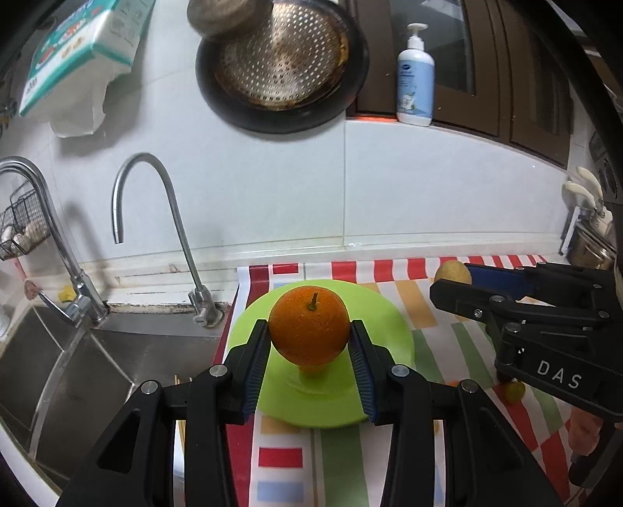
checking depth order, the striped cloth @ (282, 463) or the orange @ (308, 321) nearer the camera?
The orange
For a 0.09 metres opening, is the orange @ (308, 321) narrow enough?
Yep
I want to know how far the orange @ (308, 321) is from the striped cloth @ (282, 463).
About 0.17 metres
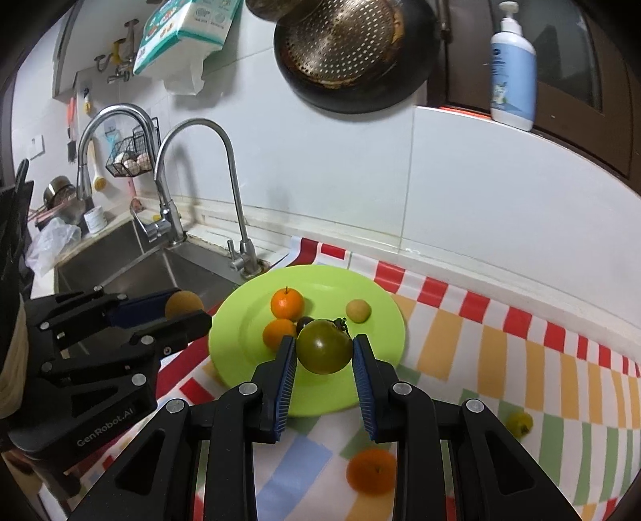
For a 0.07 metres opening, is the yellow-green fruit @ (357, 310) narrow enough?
Yep
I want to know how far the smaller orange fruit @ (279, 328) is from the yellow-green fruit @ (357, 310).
About 0.09 metres
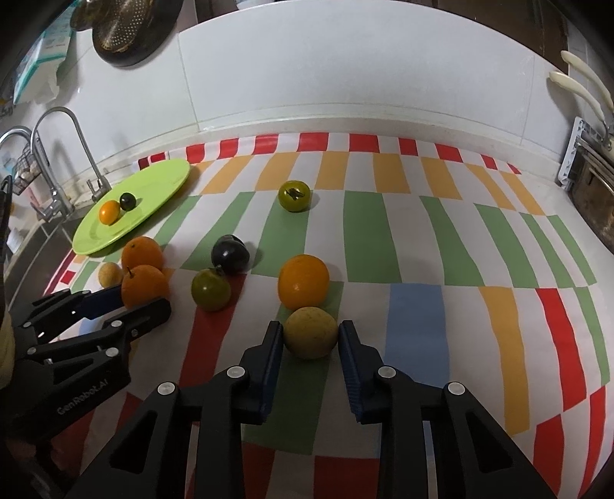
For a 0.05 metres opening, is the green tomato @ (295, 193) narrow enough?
Yep
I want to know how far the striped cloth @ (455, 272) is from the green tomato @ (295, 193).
About 0.15 metres
